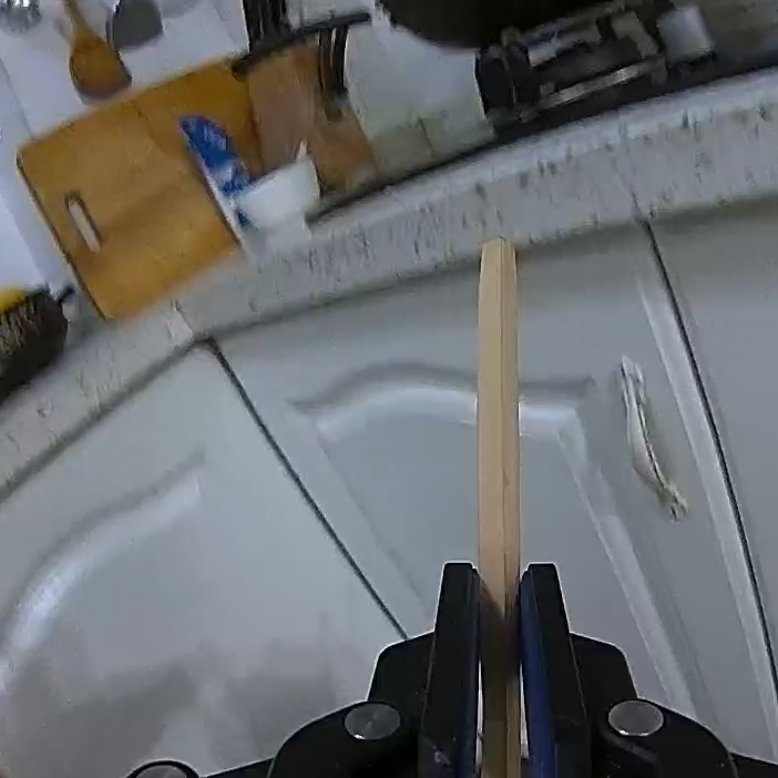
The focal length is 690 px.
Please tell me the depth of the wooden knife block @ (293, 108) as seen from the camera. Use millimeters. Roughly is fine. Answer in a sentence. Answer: By my estimate, the wooden knife block @ (293, 108) is 809 mm from the camera.
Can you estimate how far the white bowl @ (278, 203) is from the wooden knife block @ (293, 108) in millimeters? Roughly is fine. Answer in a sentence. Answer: The direct distance between the wooden knife block @ (293, 108) and the white bowl @ (278, 203) works out to 144 mm.
